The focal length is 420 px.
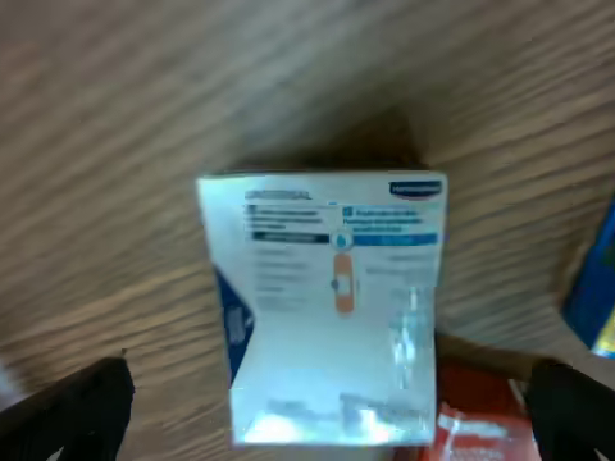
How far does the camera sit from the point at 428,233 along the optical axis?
132mm

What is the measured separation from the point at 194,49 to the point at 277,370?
0.126 metres

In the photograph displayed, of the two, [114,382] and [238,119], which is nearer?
[114,382]

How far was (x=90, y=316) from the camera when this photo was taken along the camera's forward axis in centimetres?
20.2

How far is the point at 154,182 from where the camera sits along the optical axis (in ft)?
0.582

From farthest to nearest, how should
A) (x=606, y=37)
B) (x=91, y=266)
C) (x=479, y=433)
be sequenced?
1. (x=91, y=266)
2. (x=479, y=433)
3. (x=606, y=37)

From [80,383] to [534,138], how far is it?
167 mm

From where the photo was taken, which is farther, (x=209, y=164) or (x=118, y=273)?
(x=118, y=273)

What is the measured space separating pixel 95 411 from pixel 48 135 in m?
0.135

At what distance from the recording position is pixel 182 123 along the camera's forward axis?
0.168 metres

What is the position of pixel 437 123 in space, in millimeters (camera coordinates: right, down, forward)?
(51, -42, 160)

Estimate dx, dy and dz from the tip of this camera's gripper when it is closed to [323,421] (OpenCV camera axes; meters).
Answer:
(0.003, 0.041, 0.068)

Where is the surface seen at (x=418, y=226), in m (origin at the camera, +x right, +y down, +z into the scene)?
(0.035, -0.001, 0.131)

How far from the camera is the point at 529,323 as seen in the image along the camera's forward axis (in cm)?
18.4

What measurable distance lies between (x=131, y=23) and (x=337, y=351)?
14.5 cm

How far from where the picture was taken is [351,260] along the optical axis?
0.139 m

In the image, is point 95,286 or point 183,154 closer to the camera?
point 183,154

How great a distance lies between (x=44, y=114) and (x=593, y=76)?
0.706 feet

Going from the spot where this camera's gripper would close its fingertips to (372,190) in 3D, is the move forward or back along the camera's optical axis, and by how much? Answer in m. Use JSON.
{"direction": "forward", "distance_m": 0.036}

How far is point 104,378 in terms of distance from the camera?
8.7 cm

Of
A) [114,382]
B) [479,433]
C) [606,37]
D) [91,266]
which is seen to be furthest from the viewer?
[91,266]

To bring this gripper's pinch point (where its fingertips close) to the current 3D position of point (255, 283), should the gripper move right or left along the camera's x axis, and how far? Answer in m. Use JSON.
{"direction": "left", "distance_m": 0.022}

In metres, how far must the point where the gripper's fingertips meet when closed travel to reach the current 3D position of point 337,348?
0.058

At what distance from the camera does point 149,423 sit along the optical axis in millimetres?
221

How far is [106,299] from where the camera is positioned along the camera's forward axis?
0.198 meters

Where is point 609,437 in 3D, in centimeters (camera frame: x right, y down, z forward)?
(5.0, 3.4, 6.6)

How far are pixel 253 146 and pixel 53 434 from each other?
12.0 cm
